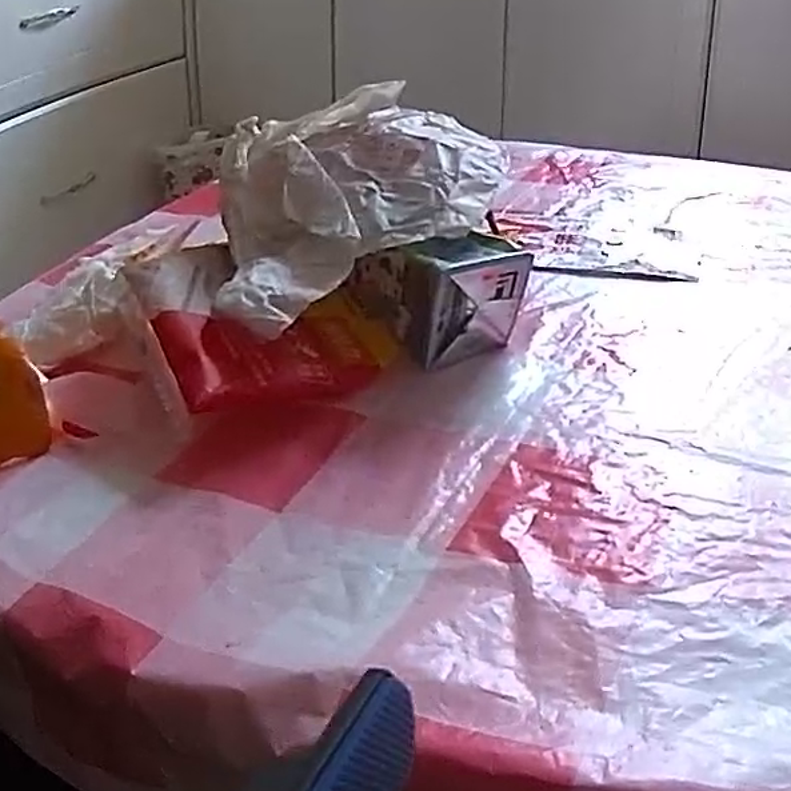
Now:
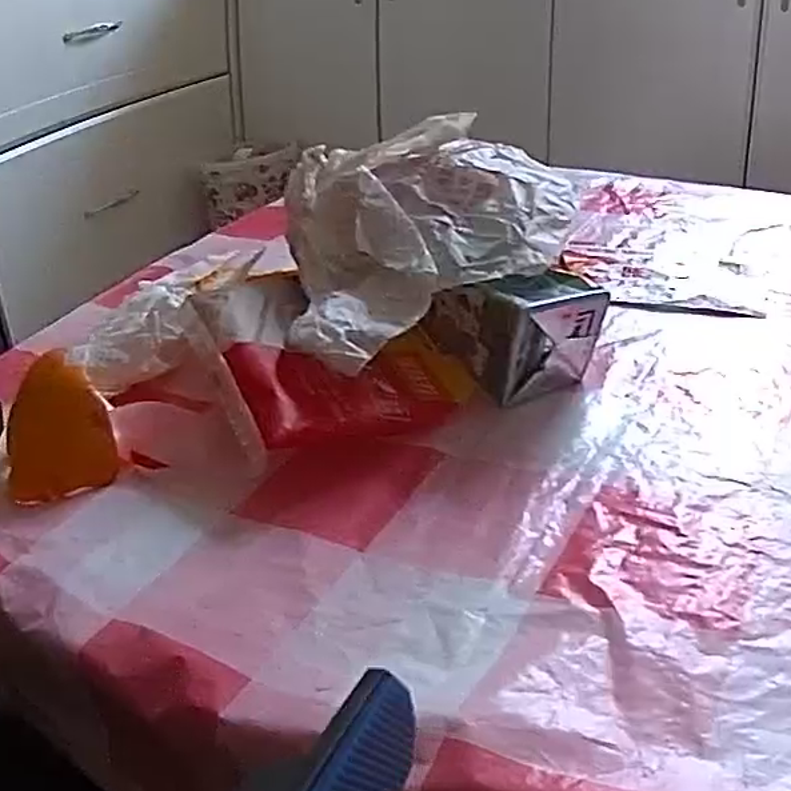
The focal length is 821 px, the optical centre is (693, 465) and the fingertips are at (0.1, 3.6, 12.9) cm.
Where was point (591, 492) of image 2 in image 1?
[508, 451]
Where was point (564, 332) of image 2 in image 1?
[486, 294]
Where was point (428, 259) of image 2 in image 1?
[352, 224]
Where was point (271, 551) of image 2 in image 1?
[191, 513]
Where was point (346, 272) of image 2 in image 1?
[273, 240]
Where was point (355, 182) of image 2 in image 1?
[285, 151]
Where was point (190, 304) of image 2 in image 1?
[123, 276]
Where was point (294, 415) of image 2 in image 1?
[216, 380]
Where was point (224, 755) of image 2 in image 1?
[136, 711]
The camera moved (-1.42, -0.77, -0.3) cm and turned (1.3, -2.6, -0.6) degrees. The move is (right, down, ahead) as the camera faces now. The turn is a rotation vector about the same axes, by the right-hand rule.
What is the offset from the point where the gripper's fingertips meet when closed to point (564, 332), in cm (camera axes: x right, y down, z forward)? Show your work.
Same point in image 1: (486, 294)
Lens distortion: too large to triangulate
Depth by eye ≈ 29.4 cm
Right of the camera = (x - centre x) × depth / focal length = (564 - 693) × 29.4 / 821 = -4.6 cm
Down from the camera = (y - centre y) × depth / focal length = (332 - 465) × 29.4 / 821 = -4.8 cm
Offset = (right, down, depth) - fingertips = (-4.6, -4.8, 29.4) - (0.1, 3.6, 12.9) = (-4.7, -8.4, 16.5) cm
Between the fingers? no
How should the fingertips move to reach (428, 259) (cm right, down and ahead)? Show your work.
Same point in image 1: (352, 224)
Lens distortion: too large to triangulate
Depth by eye ≈ 28.1 cm
Right of the camera ≈ -9.6 cm
Down from the camera ≈ -7.5 cm
Offset = (right, down, depth) - fingertips = (-9.6, -7.5, 28.1) - (0.1, 3.6, 12.9) = (-9.7, -11.1, 15.2) cm
Between the fingers? no
